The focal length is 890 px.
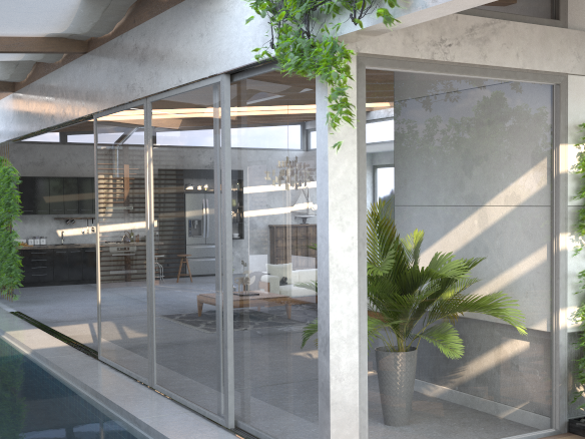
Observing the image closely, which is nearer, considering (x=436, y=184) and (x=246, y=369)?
(x=436, y=184)

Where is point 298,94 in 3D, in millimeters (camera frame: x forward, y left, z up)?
(5973, -41, 832)

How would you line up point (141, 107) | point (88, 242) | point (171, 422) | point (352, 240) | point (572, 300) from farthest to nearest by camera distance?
point (88, 242) > point (141, 107) > point (171, 422) > point (572, 300) > point (352, 240)

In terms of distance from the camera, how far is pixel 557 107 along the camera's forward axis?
6347 millimetres

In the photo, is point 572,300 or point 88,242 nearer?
point 572,300

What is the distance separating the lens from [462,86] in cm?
596

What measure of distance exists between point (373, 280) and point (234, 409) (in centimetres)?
200

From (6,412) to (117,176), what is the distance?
8.61 ft

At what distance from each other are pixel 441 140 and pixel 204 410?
306 cm

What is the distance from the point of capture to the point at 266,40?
615cm

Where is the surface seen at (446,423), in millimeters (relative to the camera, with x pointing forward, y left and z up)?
(5947, -1043, -1387)

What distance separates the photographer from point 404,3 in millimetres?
4667

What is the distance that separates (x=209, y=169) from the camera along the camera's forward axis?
715 cm

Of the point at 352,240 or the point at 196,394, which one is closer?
the point at 352,240

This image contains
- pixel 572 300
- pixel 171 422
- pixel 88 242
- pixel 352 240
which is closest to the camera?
pixel 352 240

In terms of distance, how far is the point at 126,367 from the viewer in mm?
9244

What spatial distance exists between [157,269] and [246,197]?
192 centimetres

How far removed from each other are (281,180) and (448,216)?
1.18 m

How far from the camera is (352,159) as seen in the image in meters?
5.51

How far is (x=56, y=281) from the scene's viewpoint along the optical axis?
63.2 ft

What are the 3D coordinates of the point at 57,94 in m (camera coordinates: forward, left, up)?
(11.53, 2.93, 1.56)

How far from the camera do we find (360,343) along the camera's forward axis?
5.57 metres

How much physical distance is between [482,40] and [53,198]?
14.9 meters
